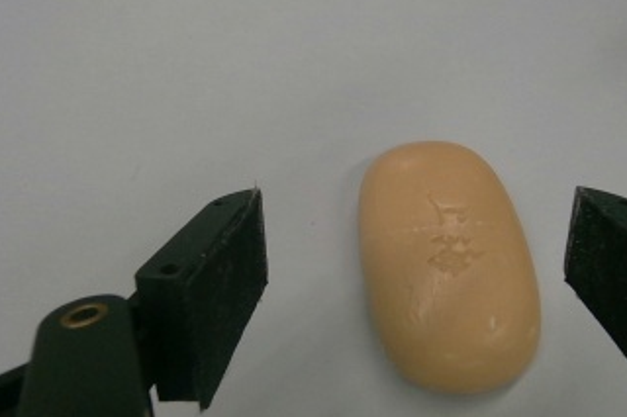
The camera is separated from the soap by 13.4 cm.
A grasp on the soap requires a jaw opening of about 5.5 cm.
